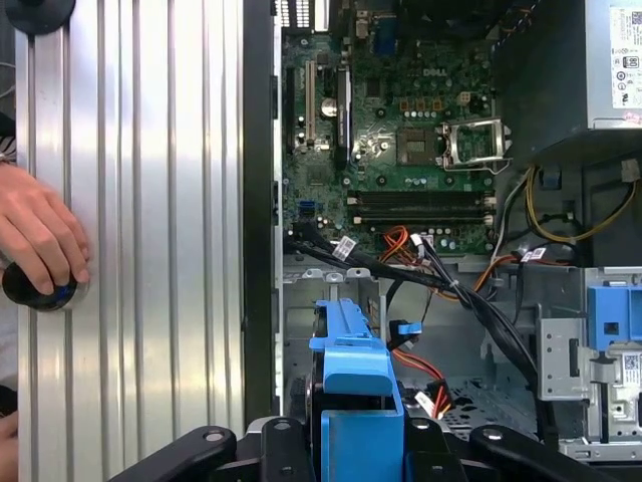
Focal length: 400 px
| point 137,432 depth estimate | 44.5 centimeters |
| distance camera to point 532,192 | 44.9 centimeters |
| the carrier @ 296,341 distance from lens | 44.5 centimeters |
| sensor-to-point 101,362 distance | 44.9 centimeters |
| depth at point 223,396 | 44.8 centimeters |
